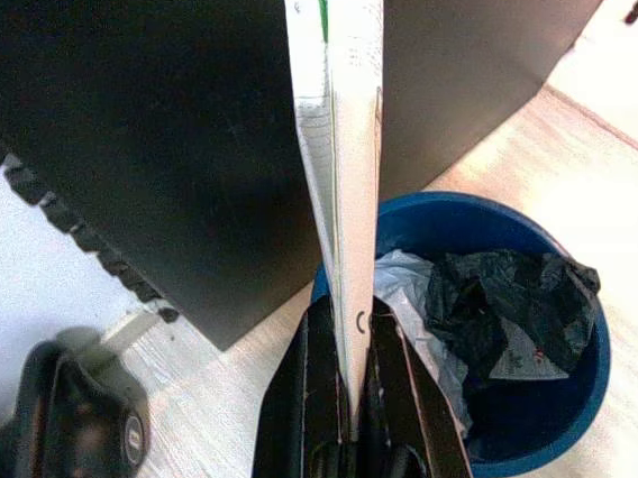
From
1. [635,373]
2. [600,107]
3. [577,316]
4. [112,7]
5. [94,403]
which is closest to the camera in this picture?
[112,7]

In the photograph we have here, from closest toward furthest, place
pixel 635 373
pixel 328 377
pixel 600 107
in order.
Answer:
pixel 328 377
pixel 635 373
pixel 600 107

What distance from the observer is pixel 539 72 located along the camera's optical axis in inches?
31.84

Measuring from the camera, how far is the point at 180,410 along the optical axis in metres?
0.680

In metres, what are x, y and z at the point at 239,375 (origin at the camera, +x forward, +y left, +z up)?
(0.700, 0.120, -0.206)

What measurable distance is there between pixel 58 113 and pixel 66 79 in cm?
1.8

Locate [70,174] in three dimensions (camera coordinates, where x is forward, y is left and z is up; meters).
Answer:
(0.239, 0.130, 0.034)

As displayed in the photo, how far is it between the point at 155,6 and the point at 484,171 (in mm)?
742

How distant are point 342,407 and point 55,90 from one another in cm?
19.6

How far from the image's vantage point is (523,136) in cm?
87.7

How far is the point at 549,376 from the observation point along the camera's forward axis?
496 millimetres

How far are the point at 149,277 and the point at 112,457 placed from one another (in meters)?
0.333

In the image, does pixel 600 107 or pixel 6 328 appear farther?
pixel 600 107

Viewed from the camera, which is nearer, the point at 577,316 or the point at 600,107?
the point at 577,316

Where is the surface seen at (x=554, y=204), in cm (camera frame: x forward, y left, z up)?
(81.7, -41.4, 6.1)

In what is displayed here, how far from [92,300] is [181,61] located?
442 mm

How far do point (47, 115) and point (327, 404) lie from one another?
0.654 feet

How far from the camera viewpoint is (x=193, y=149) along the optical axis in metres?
0.294

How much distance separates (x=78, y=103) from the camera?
0.209 meters

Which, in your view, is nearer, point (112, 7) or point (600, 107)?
point (112, 7)

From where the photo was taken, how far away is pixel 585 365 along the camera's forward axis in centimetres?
46.3

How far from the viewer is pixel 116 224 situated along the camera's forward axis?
295mm

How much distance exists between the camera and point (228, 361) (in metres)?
0.707
